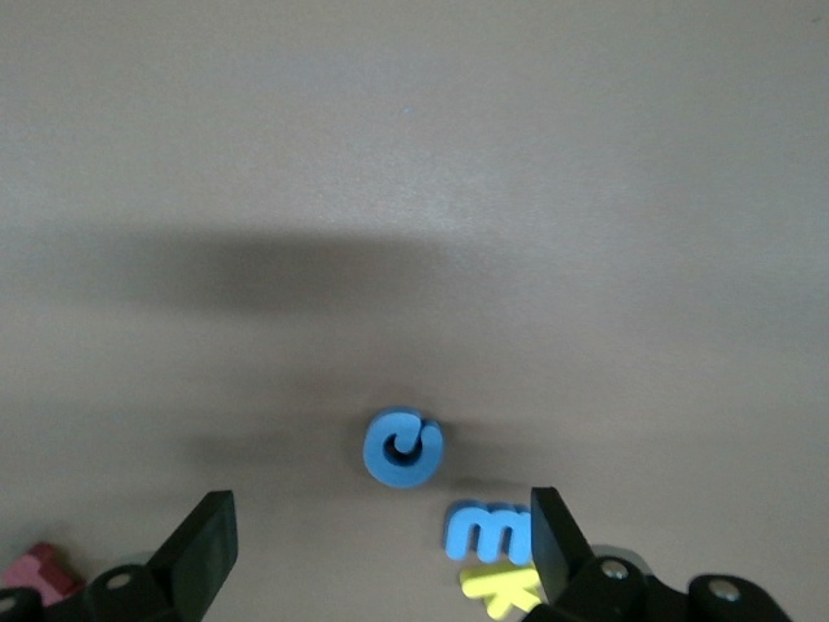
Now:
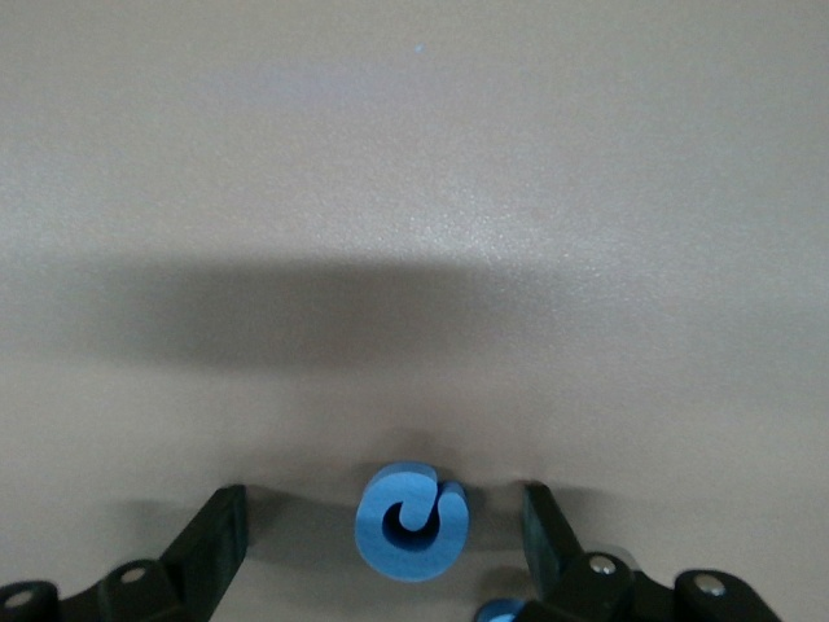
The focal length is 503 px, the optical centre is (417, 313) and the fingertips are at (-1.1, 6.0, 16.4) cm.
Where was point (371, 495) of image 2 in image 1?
[374, 429]
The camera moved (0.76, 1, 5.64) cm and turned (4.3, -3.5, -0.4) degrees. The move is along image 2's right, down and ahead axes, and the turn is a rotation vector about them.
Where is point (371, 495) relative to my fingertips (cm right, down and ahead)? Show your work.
In image 1: (374, 429)
Lens distortion: small
Corrected for the turn = (374, 429) rotated by (-4.3, 3.5, 0.4) degrees = (403, 469)
Disparity in x = 403 - 371 = 32 px
Pixels from centre = 403 - 417 = -14 px
Depth = (focal length * move right - pixels from centre * move ahead) / disparity = (503 * 0.76 - (-14) * 5.64) / 32 = (382.28 - (-78.96)) / 32 = 461.24 / 32 = 14.4 cm
Right of the camera = (x - centre x) * depth / focal length = (371 - 417) * 14.4 / 503 = -1.3 cm
Down from the camera = (y - centre y) * depth / focal length = (495 - 313) * 14.4 / 503 = 5.2 cm
From the fingertips = (right, down, depth) - fingertips = (-1.3, 5.2, 14.4) - (-1.1, 6.0, 16.4) = (-0.2, -0.8, -2.0) cm
Is that point where the fingertips would close? yes
